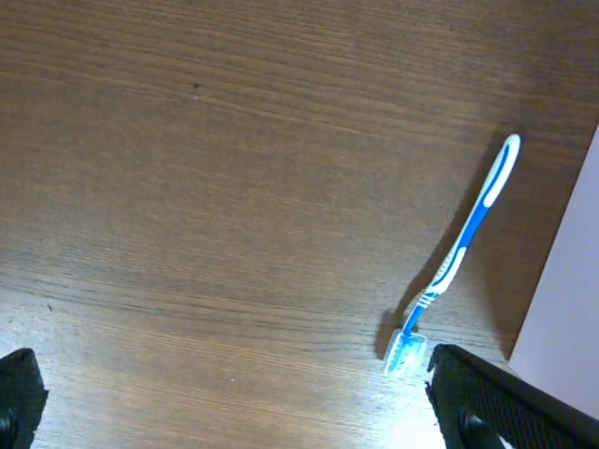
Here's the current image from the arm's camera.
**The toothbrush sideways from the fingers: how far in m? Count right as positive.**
0.12

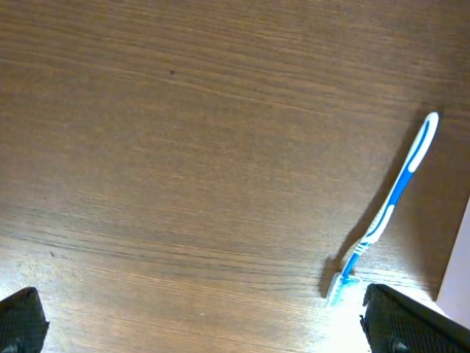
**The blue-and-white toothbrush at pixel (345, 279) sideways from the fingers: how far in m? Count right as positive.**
0.12

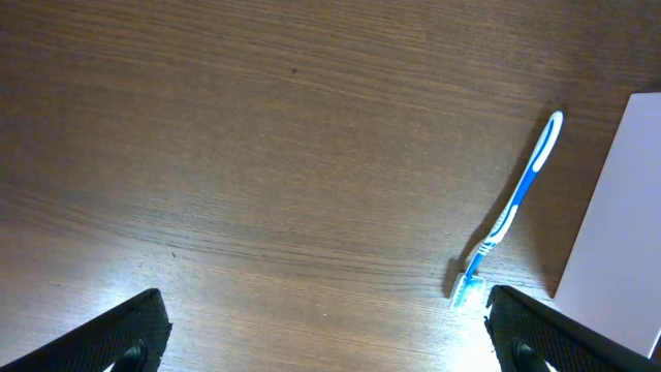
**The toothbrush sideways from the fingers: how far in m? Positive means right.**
0.12

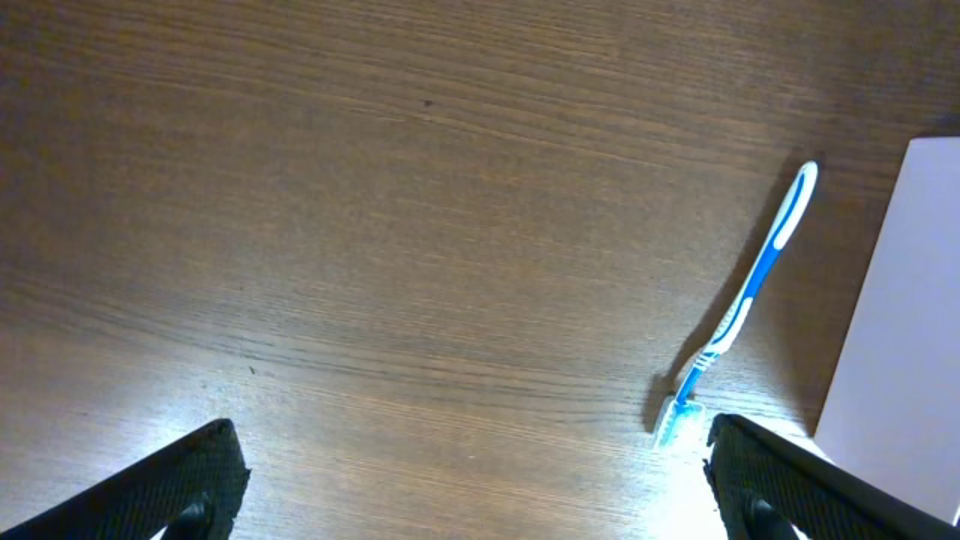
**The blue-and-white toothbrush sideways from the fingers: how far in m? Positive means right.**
0.13

